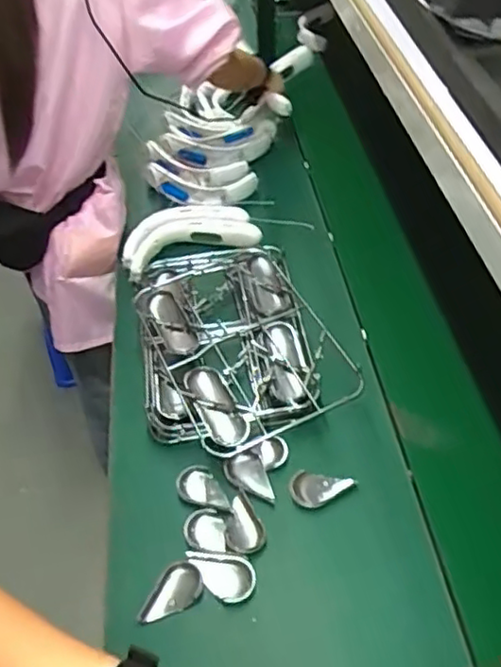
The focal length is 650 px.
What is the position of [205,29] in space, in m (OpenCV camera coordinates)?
(-0.069, -0.472, 0.988)

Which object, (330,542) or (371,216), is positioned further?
(371,216)

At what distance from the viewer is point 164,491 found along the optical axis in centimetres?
92.2

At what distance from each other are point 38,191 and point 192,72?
32.3cm

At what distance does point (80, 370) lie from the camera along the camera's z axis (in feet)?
4.723

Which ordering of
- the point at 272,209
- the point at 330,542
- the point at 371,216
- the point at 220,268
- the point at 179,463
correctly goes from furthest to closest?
the point at 371,216 → the point at 272,209 → the point at 220,268 → the point at 179,463 → the point at 330,542

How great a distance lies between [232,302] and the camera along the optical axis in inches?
40.91

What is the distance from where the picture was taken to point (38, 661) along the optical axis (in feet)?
1.396

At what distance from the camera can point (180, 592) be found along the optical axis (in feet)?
2.452

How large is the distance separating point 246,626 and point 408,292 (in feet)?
5.056

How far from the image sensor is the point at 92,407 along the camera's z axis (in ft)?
4.625

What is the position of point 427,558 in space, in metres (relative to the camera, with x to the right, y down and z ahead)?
(0.197, 0.251, 0.745)

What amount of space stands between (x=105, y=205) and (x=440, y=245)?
45.45 inches

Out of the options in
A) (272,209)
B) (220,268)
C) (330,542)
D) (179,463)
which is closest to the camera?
(330,542)

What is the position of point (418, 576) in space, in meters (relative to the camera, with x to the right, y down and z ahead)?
(0.184, 0.267, 0.734)

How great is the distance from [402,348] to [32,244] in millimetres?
1436

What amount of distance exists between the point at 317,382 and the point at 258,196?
0.485 m

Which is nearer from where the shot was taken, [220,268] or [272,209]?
[220,268]

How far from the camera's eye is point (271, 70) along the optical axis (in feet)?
4.362

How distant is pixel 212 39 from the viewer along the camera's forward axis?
0.992 metres

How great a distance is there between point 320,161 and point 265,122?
46.4 cm

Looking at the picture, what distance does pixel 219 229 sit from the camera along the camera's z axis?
1.129 m
